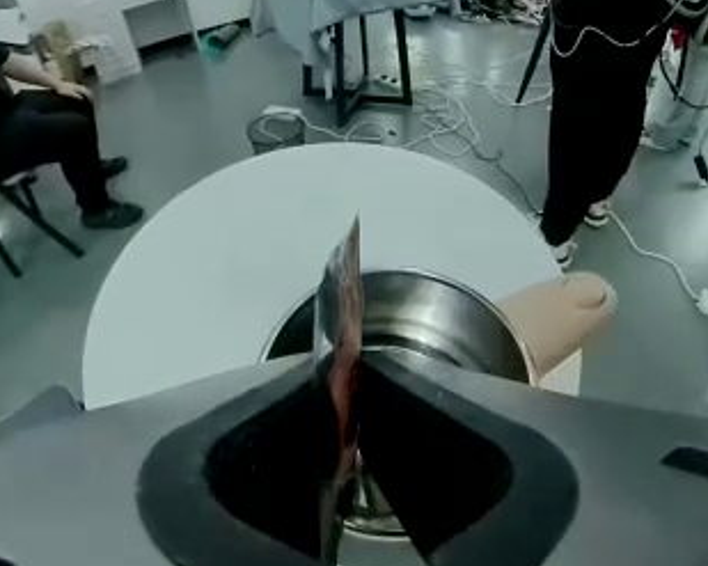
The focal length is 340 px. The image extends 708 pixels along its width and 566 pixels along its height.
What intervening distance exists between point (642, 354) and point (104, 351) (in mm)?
1393

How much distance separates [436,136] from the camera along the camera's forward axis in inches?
67.44

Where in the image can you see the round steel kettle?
(418, 317)

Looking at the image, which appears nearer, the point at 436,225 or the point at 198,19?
the point at 436,225

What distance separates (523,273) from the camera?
388mm

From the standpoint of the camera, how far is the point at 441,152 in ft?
5.36

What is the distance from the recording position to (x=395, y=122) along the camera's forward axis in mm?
1828

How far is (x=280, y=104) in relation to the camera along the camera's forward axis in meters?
2.07

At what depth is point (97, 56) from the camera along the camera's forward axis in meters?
2.48

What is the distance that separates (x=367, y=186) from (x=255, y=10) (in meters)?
1.94

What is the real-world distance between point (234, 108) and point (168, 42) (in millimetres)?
2502

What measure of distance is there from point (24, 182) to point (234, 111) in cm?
136.8

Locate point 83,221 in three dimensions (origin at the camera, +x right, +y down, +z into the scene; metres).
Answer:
(-1.324, -0.231, 1.432)

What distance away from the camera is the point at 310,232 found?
427mm

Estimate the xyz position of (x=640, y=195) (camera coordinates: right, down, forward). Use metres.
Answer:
(1.360, -0.328, 1.349)

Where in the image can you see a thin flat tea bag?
(342,285)

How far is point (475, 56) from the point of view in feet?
7.55

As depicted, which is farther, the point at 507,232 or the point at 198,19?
the point at 198,19

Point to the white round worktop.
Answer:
(198, 257)

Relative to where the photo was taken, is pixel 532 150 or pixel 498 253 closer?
pixel 498 253
